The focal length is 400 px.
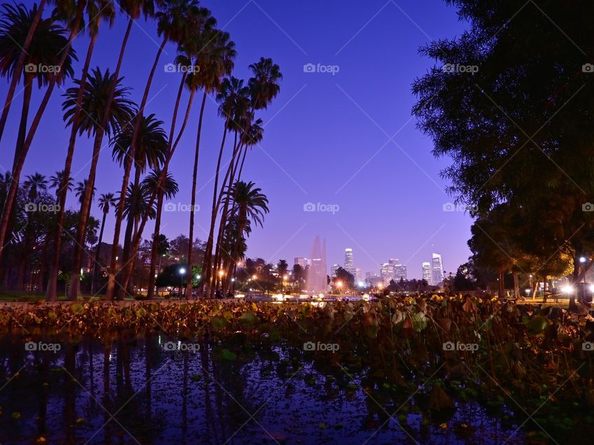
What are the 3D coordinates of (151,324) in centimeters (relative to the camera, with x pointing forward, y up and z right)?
(1554, -393, -559)

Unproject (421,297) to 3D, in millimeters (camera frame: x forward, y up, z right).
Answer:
(9305, -1778, 2936)

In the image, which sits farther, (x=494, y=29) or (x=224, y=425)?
(x=494, y=29)

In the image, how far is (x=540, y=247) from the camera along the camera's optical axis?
2769cm

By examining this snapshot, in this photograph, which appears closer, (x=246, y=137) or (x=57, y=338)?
(x=57, y=338)

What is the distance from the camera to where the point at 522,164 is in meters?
8.74

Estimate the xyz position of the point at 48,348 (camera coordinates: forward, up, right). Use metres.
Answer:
(10.31, -3.21, -6.30)

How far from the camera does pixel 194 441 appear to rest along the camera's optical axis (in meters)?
4.24

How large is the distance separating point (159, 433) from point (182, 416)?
630mm

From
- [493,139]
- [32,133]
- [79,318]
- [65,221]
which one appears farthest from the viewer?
[65,221]

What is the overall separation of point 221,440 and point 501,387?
448cm

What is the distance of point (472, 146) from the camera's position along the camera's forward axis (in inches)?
372

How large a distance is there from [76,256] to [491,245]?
1630 inches

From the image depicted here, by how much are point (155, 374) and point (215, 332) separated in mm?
6065

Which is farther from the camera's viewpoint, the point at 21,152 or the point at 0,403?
the point at 21,152

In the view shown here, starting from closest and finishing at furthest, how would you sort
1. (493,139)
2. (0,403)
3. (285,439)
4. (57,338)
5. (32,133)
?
(285,439)
(0,403)
(493,139)
(57,338)
(32,133)

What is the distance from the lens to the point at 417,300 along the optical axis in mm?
8835

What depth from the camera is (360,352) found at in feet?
33.5

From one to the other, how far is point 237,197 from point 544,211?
137ft

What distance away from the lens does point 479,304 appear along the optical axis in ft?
36.7

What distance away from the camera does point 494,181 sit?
9366 millimetres

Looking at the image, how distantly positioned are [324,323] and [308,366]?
1665 mm

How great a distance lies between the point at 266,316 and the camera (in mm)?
14833
